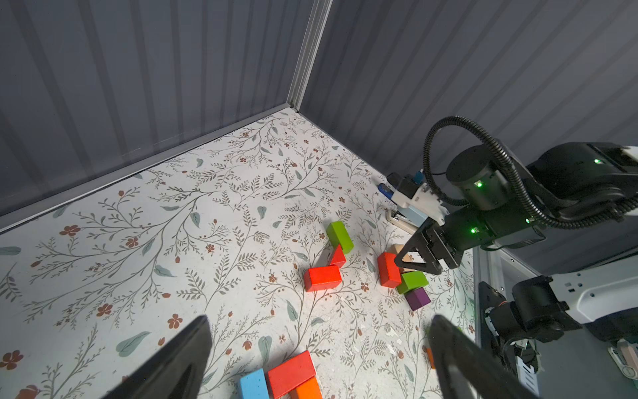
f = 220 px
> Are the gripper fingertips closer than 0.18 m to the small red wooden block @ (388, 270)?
No.
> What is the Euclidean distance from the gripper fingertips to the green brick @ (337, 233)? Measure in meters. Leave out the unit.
0.361
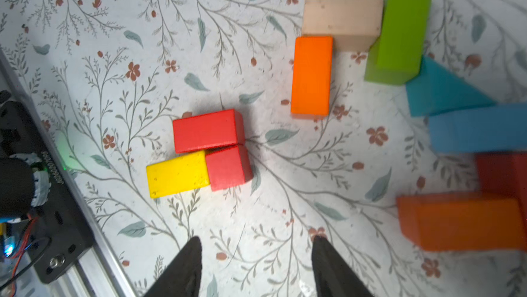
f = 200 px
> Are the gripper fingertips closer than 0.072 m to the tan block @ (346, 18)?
No.
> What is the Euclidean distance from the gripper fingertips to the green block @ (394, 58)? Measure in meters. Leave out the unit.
0.153
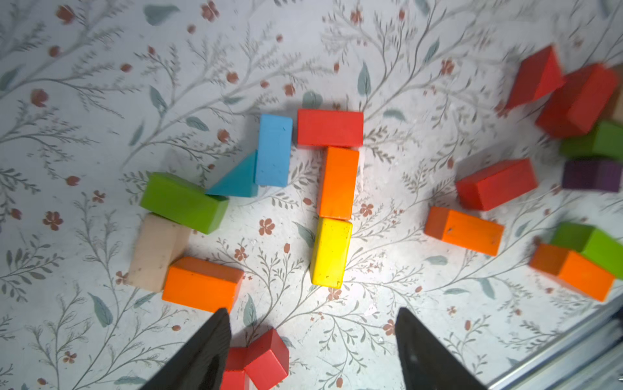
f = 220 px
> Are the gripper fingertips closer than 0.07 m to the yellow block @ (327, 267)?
No.
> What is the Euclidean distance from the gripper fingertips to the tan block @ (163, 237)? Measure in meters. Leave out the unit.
0.154
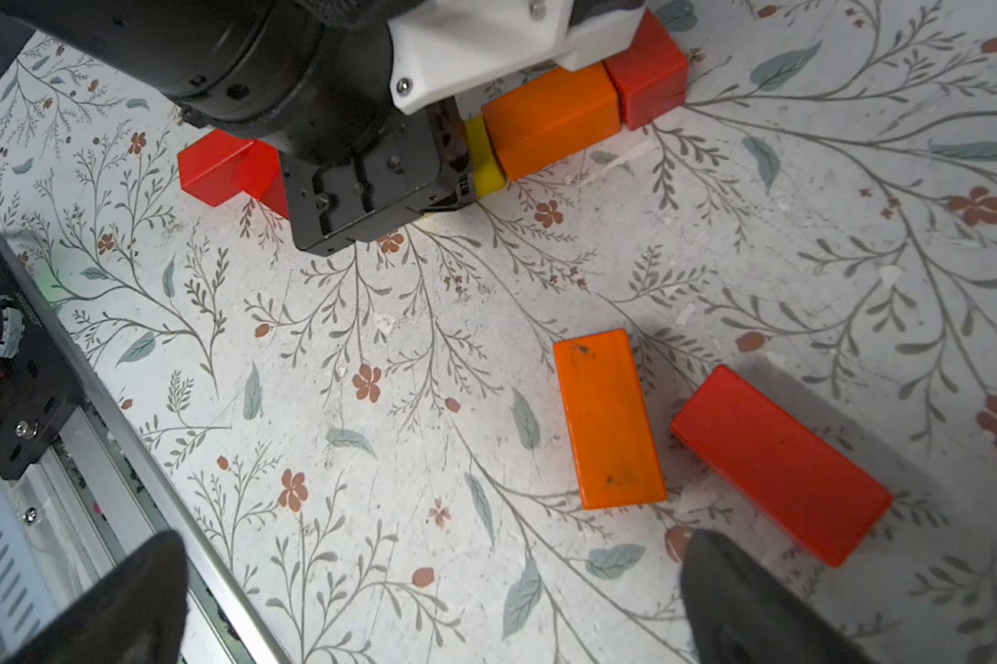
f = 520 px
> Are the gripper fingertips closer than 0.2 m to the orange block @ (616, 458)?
Yes.
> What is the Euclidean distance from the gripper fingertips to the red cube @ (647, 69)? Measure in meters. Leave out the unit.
0.212
